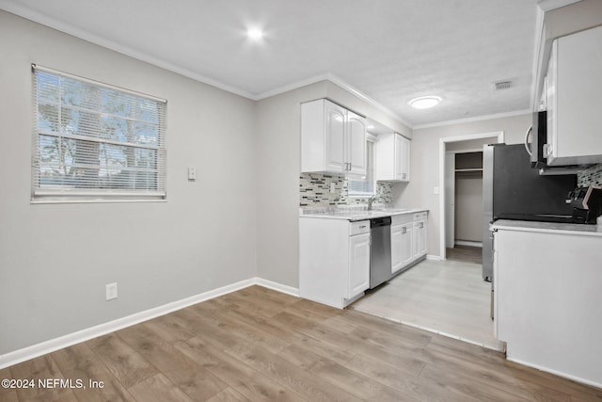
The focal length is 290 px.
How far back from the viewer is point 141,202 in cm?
267

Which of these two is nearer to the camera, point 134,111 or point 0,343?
point 0,343

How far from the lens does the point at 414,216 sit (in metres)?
4.59

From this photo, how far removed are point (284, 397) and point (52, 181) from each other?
230 cm

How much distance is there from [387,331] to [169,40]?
3.12 meters

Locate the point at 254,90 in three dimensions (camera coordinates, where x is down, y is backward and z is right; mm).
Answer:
(-1383, -3590, -585)

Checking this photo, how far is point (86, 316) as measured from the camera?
91.8 inches

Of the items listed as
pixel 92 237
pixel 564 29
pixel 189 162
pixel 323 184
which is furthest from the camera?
pixel 323 184

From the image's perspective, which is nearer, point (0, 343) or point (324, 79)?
point (0, 343)

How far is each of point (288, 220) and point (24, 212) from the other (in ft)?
7.58

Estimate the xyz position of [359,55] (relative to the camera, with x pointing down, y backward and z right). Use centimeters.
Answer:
(-139, -272, 56)

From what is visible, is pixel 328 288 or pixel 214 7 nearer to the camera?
pixel 214 7

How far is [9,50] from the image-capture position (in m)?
2.00

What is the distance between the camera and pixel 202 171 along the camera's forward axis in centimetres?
318

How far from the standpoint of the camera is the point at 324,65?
2920 mm

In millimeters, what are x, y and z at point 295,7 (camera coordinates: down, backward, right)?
(-1375, -2027, -37)

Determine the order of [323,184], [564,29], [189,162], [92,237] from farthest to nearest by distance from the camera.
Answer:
[323,184] → [189,162] → [92,237] → [564,29]

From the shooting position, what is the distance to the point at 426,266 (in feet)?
15.4

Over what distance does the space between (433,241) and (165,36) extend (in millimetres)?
5013

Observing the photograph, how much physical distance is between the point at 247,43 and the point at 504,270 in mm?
2732

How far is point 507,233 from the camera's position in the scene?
6.70ft

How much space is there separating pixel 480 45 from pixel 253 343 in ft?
10.5

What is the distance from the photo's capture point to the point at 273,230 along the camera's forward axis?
362 cm
